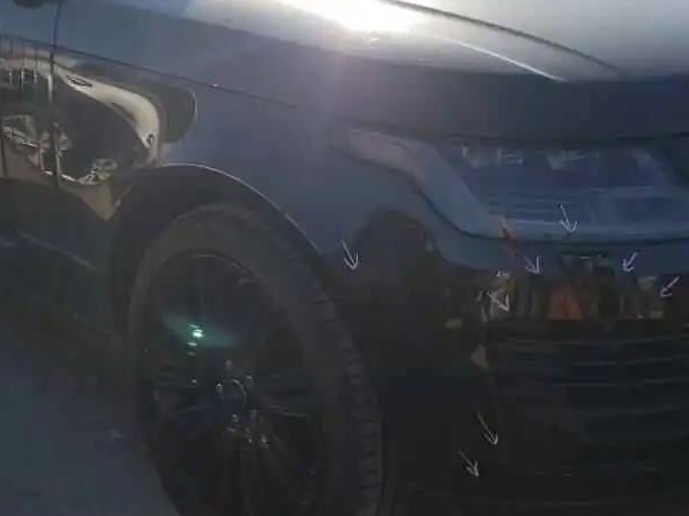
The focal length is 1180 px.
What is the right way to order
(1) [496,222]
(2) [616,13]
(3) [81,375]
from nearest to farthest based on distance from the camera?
(1) [496,222] < (2) [616,13] < (3) [81,375]

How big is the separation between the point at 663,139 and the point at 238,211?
0.86 meters

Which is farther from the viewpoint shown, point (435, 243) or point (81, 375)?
point (81, 375)

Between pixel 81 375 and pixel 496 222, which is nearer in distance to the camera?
pixel 496 222

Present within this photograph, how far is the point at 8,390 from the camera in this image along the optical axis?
12.5 feet

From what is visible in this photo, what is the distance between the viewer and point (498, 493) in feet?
7.26

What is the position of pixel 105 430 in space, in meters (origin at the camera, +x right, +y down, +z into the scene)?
(-0.71, 0.51, 3.53)

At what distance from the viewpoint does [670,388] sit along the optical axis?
7.05 feet

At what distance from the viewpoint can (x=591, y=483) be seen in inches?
85.6

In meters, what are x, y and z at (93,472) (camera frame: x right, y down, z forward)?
(-0.69, 0.59, 3.30)

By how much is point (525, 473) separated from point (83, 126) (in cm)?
140

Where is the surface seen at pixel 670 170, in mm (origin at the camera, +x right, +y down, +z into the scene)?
(587, -159, 2151)

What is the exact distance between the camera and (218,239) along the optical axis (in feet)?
8.19

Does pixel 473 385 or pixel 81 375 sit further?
pixel 81 375

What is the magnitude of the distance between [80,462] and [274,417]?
1035 mm

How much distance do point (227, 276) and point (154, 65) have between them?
0.53m

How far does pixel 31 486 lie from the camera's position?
127 inches

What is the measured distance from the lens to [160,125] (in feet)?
8.68

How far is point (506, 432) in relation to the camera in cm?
215

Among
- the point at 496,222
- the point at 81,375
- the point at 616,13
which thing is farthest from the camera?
the point at 81,375

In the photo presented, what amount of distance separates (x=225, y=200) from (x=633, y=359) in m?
0.92

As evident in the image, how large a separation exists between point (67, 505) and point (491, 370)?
1482 mm

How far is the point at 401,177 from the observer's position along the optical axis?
2181 mm
